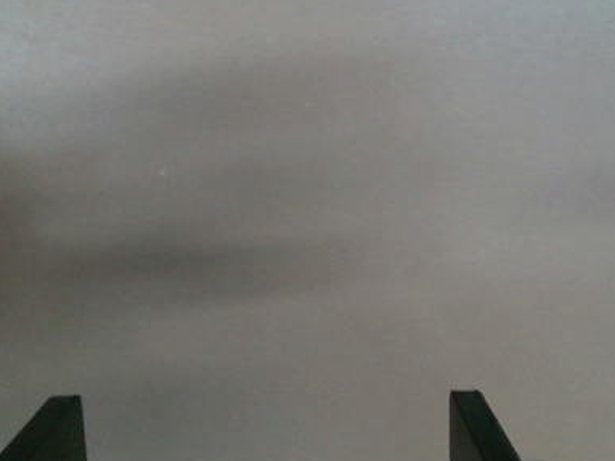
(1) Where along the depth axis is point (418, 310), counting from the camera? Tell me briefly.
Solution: About 34.3 cm.
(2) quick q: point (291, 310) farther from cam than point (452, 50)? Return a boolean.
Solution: True
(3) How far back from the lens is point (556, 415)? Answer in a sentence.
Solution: That's 35.4 cm.
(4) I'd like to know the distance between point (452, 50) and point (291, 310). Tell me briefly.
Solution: Roughly 16.4 cm in a straight line.
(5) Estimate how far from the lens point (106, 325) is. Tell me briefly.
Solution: Somewhere near 37.0 cm.
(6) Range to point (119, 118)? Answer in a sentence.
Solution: I'd say 32.8 cm.
